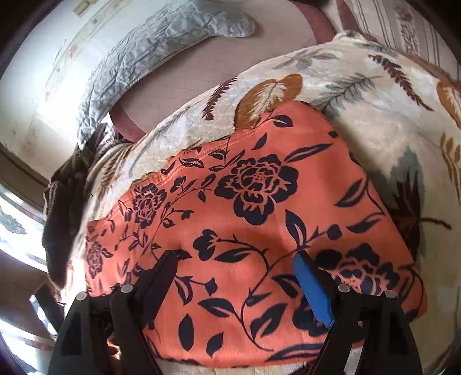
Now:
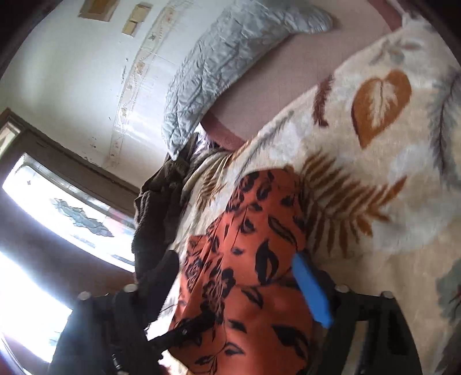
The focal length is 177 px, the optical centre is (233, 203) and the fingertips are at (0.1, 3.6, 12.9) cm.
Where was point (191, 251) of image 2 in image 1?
[89, 236]
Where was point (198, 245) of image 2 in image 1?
[95, 229]
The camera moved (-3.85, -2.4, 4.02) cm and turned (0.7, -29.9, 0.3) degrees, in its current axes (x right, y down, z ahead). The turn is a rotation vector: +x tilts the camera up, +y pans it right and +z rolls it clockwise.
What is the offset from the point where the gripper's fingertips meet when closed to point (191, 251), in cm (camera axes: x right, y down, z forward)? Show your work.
Same point in image 1: (89, 236)
Lens distortion: too large to triangulate
Depth ≈ 35.3 cm
Right of the camera ≈ -8.9 cm
Down from the camera ≈ 9.9 cm
Offset = (right, down, depth) - fingertips = (-8.9, 9.9, 35.3) - (0.1, 3.6, 12.9) = (-9.0, 6.3, 22.4) cm
Between the fingers? no
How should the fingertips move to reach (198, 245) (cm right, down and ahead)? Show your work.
Same point in image 1: (95, 229)
Lens distortion: too large to triangulate
Depth ≈ 35.0 cm
Right of the camera ≈ -7.1 cm
Down from the camera ≈ 8.5 cm
Offset = (right, down, depth) - fingertips = (-7.1, 8.5, 35.0) - (0.1, 3.6, 12.9) = (-7.2, 4.9, 22.1) cm
Between the fingers? no
